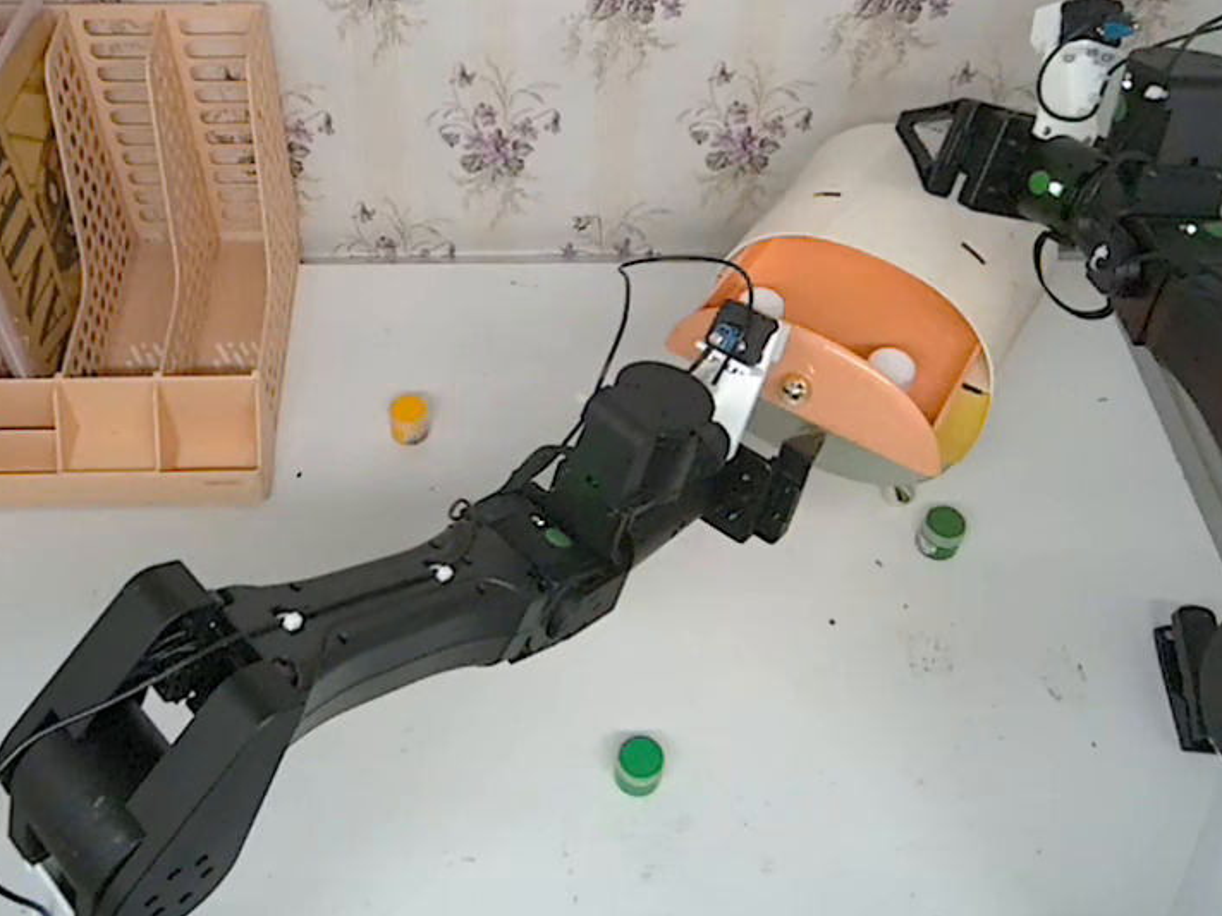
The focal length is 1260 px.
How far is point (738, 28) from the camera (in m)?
1.089
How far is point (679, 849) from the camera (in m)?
0.869
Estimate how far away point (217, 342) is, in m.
1.173
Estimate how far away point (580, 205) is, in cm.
123.1
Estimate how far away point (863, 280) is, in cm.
89.2
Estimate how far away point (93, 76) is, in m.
1.088
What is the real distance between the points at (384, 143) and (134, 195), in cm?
24.4
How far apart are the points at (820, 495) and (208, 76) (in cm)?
64.4
